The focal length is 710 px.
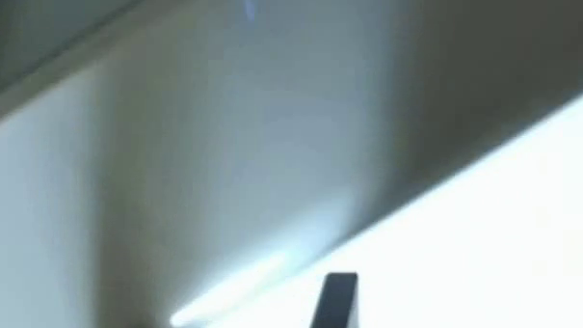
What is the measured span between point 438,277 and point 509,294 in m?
0.044

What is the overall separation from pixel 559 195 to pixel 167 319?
1.043ft

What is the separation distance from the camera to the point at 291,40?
0.114 meters

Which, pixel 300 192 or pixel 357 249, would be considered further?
pixel 357 249

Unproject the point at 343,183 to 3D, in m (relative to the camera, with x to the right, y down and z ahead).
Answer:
(0.009, 0.003, 0.117)

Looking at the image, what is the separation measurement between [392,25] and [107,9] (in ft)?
1.056

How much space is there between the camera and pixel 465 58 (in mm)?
111

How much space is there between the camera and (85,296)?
12.6cm

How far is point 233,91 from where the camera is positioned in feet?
0.383

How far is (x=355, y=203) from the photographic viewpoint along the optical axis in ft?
0.386

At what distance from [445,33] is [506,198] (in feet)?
1.001

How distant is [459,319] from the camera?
41.5cm

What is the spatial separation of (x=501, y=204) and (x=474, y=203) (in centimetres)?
1.6

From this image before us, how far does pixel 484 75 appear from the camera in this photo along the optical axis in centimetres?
11.1

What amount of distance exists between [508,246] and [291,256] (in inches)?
12.20

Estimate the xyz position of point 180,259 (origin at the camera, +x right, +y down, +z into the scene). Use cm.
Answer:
(-1.8, 1.6, 12.3)

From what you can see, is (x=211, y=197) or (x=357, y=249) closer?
(x=211, y=197)

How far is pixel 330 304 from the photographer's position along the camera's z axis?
138 mm

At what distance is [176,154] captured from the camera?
0.120 metres

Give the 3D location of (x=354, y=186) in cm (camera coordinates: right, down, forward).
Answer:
(1.0, 0.4, 11.7)
